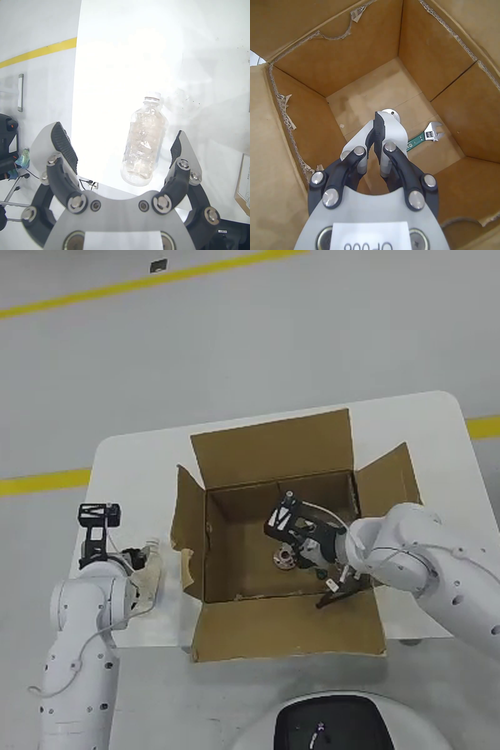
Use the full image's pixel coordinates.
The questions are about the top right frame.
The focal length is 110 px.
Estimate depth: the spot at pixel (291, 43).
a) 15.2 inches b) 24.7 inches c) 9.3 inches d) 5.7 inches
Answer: d
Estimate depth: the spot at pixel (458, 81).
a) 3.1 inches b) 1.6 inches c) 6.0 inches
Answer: c
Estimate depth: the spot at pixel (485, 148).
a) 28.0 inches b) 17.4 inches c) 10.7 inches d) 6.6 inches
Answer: d
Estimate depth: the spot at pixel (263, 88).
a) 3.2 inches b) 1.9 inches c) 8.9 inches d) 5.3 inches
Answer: d
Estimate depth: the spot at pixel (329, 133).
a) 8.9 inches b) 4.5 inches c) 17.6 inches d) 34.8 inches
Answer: a
